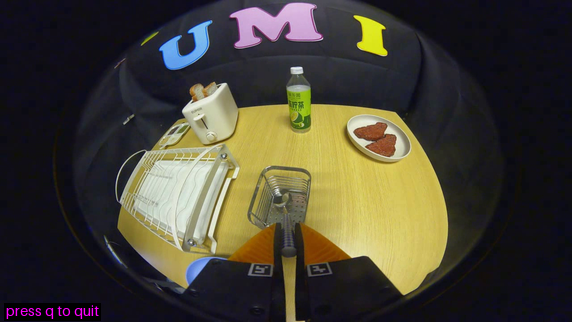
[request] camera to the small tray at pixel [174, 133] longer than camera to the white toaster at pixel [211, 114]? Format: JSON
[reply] {"estimate": true}
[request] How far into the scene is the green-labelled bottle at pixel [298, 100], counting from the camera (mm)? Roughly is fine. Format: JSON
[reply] {"estimate_mm": 328}
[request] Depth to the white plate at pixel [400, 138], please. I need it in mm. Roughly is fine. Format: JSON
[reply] {"estimate_mm": 344}
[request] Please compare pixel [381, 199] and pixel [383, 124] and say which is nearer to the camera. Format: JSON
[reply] {"estimate": "pixel [381, 199]"}
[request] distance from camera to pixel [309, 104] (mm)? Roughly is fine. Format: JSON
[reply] {"estimate_mm": 350}
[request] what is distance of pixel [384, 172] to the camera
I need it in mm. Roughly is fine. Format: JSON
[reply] {"estimate_mm": 292}
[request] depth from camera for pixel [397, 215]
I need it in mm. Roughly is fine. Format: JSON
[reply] {"estimate_mm": 220}
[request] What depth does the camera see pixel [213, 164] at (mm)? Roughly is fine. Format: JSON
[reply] {"estimate_mm": 266}
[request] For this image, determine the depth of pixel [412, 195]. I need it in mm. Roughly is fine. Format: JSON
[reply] {"estimate_mm": 239}
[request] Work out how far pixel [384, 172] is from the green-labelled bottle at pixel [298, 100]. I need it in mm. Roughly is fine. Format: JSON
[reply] {"estimate_mm": 287}
